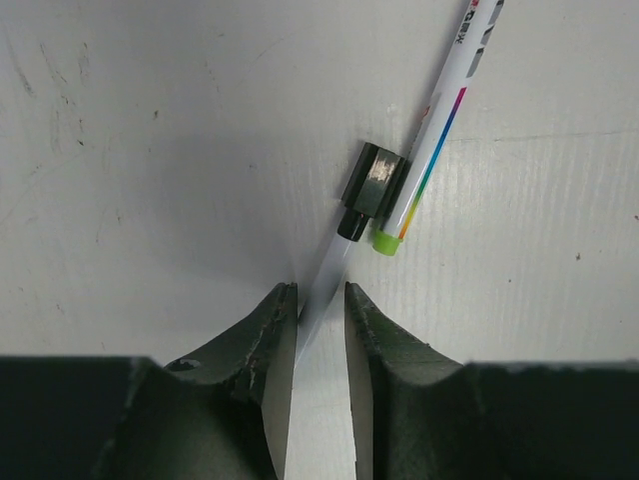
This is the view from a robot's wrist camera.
To reach the pen at (x=477, y=24), the hand has to go right.
Along the tool axis, the pen at (x=477, y=24) sits beyond the tool tip by 5 centimetres.
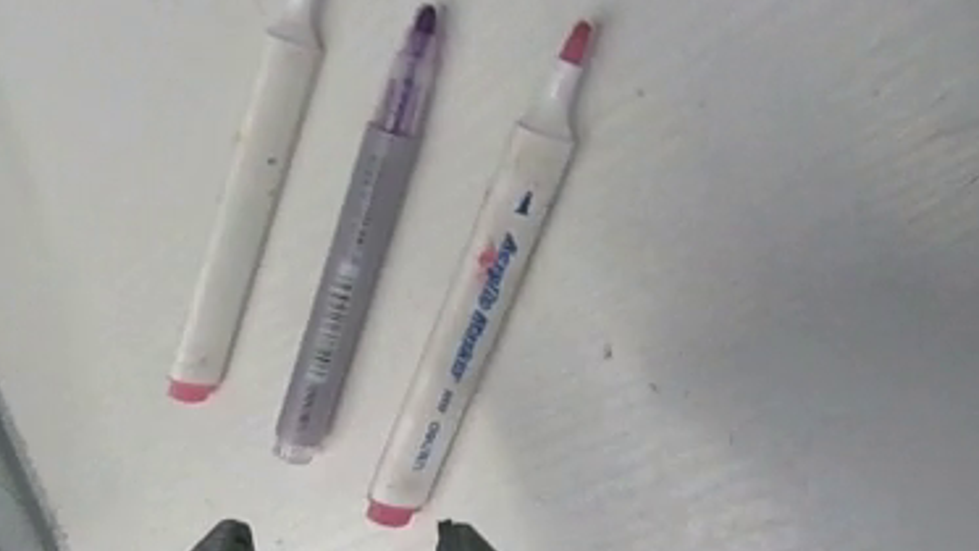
To reach the white pen at (x=523, y=190), the hand has to go right.
Along the tool axis, the white pen at (x=523, y=190) sits beyond the tool tip by 8 centimetres.
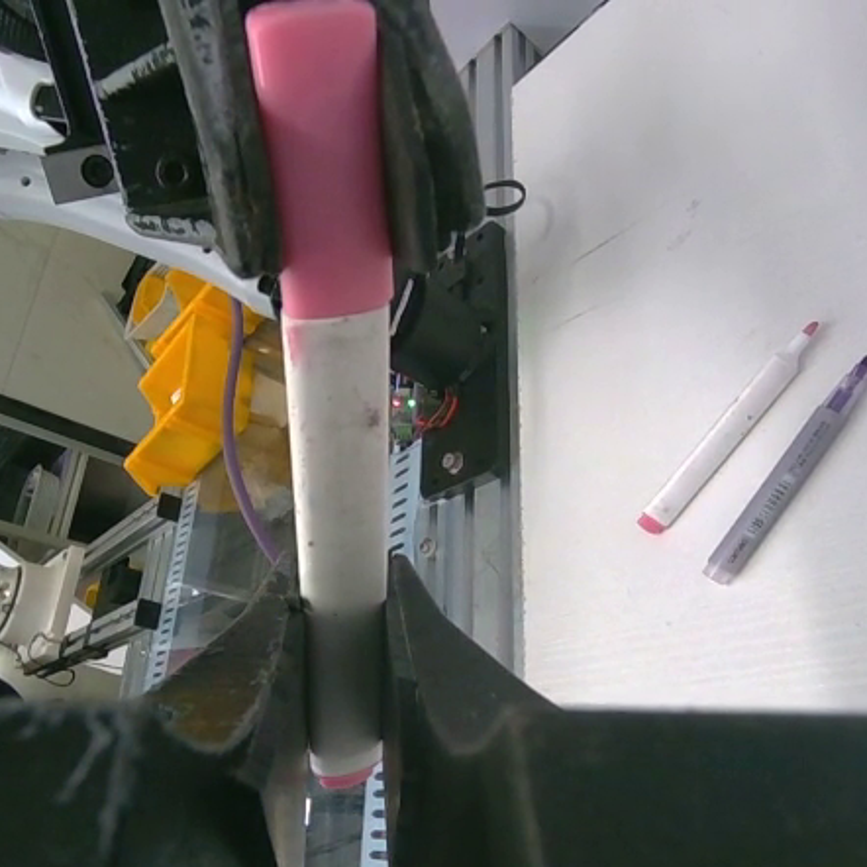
To reach the white pen at (x=777, y=373), the hand has to go right.
Along the tool axis, the white pen at (x=777, y=373) sits beyond the tool tip by 15 centimetres.
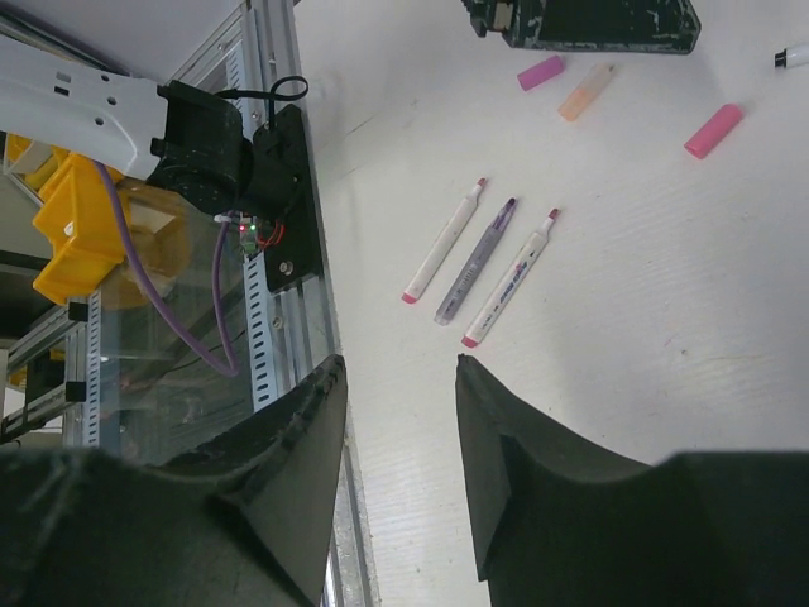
To reach the pen at (x=496, y=230), the hand has to go right.
Along the tool axis, the pen at (x=496, y=230) sits beyond the tool tip by 18 centimetres.
